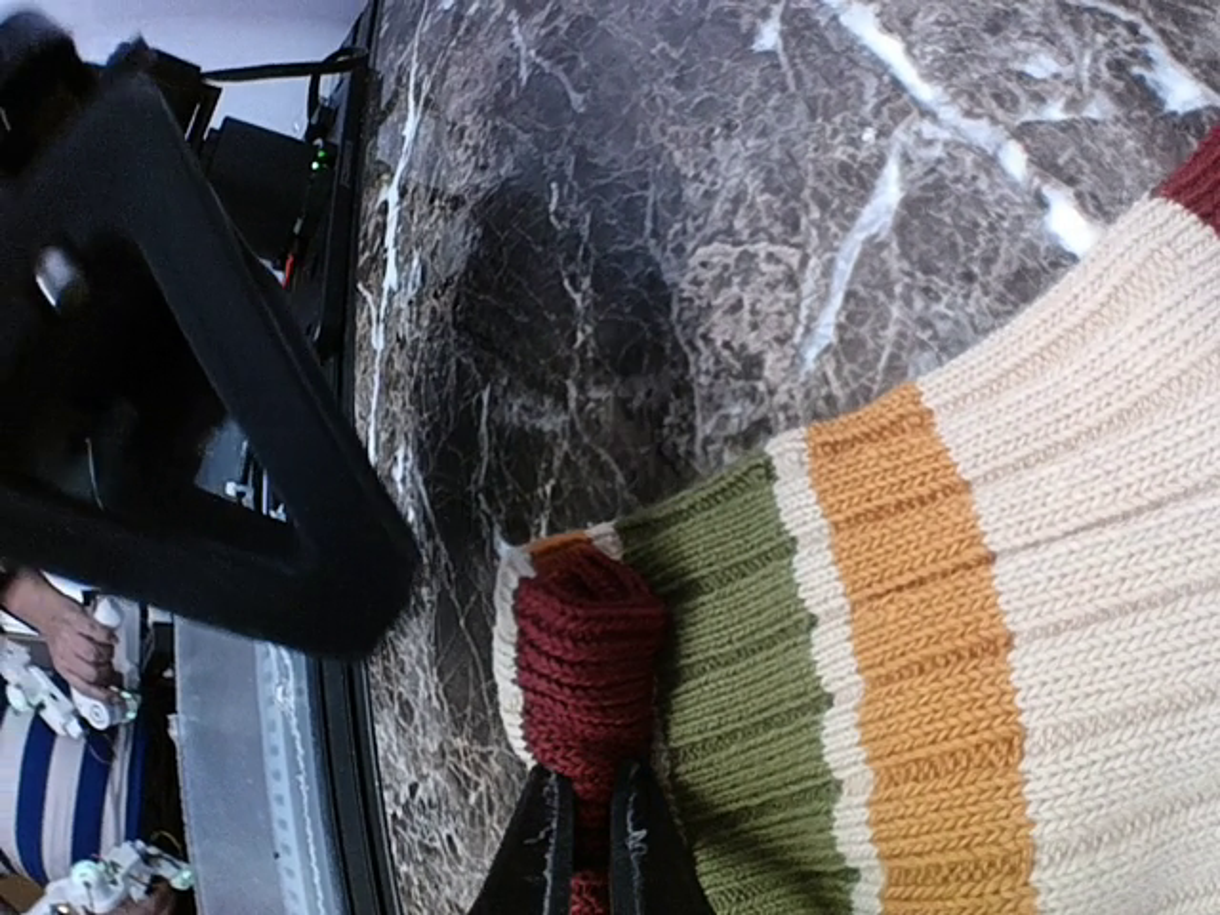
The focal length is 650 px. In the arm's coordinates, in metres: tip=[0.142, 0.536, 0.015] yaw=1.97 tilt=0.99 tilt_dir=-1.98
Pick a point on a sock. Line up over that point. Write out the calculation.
Sock: at (942, 658)
Where the gripper would land: (623, 781)
Gap right in the picture ≈ 0.052 m
Gap up in the picture ≈ 0.023 m
Picture right, in the arm's axes = (cos(yaw), sin(yaw)) = (cos(1.97), sin(1.97)) = (-0.389, 0.921)
Picture up, in the arm's axes = (-sin(yaw), cos(yaw)) = (-0.921, -0.389)
Move = gap right × picture right + gap up × picture up = 0.052 × (-0.389, 0.921) + 0.023 × (-0.921, -0.389) = (-0.041, 0.039) m
Target = tip + move = (0.142, 0.536) + (-0.041, 0.039) = (0.101, 0.575) m
Distance to move = √((-0.041)² + 0.039²) = 0.057 m
Lined up already (within 0.02 m)? 0.057 ≥ 0.02, so no
